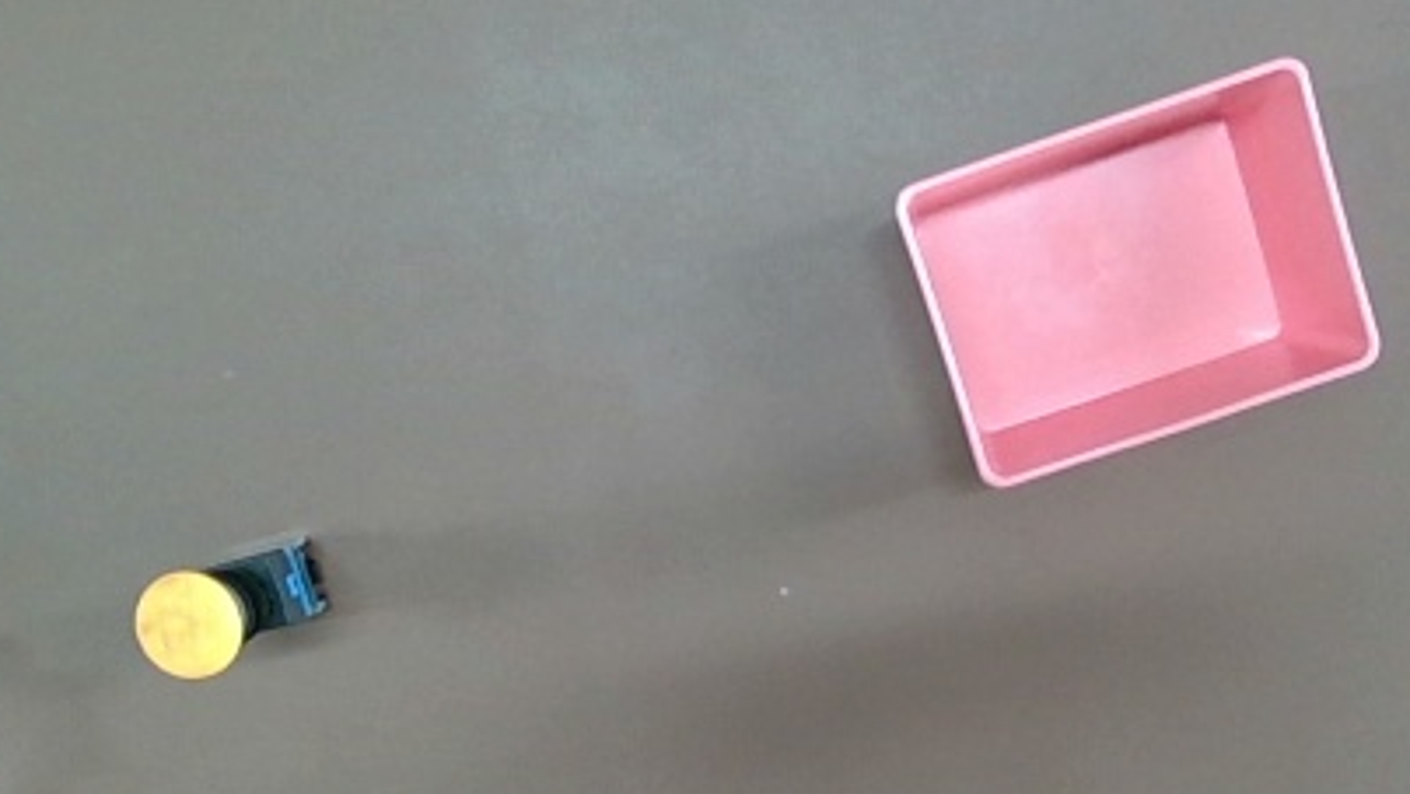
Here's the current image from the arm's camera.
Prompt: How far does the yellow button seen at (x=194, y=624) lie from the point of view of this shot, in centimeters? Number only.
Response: 47.5

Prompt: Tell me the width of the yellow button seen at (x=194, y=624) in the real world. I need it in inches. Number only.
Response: 1.5

